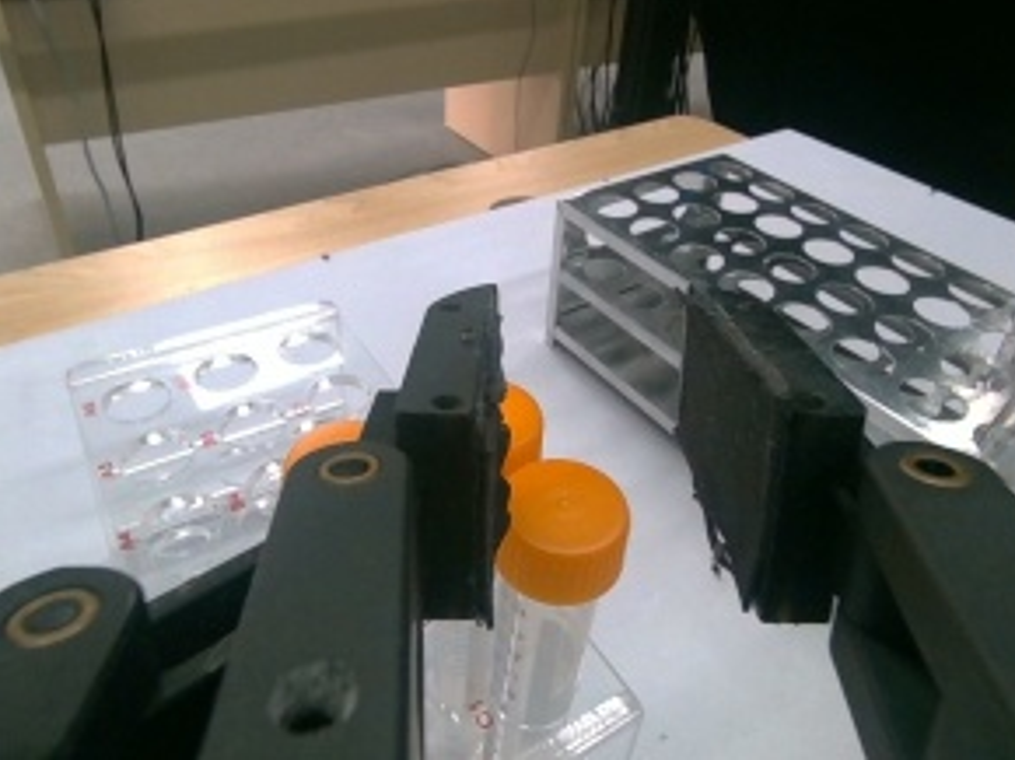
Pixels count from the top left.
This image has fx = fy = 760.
The orange cap at (561,544) has a width of 1.8 centimetres.
Measured from the camera, the orange cap at (561,544) is 11.0 centimetres away.
